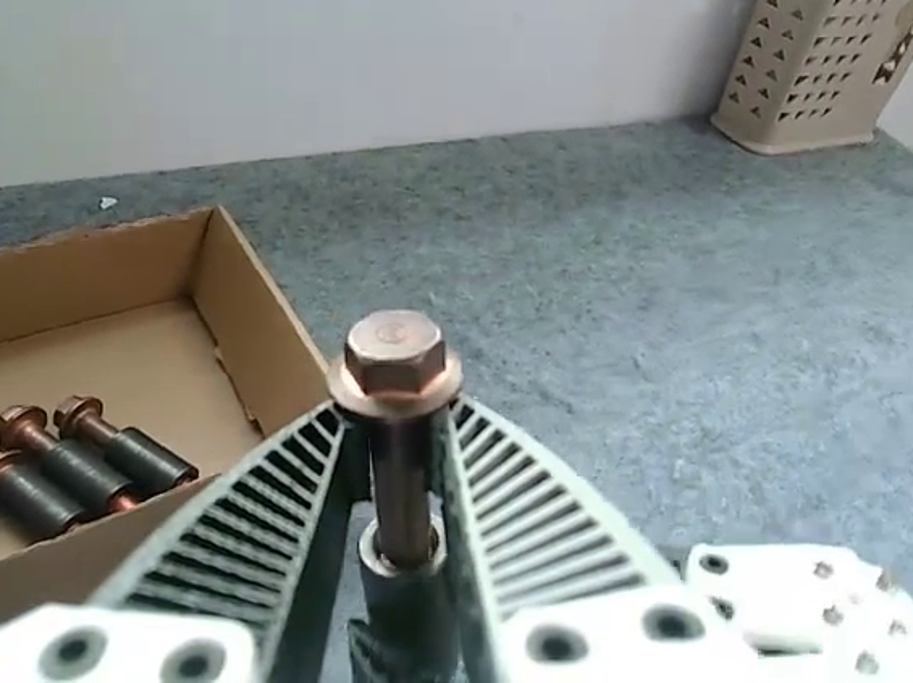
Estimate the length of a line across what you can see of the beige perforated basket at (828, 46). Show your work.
Real size ~ 13.4 cm
Opposite edges: (751, 21), (902, 76)
Size in pixels = sqrt((902 - 751)**2 + (76 - 21)**2) = 161 px
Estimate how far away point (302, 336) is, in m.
0.294
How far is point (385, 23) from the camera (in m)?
0.466
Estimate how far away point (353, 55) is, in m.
0.471
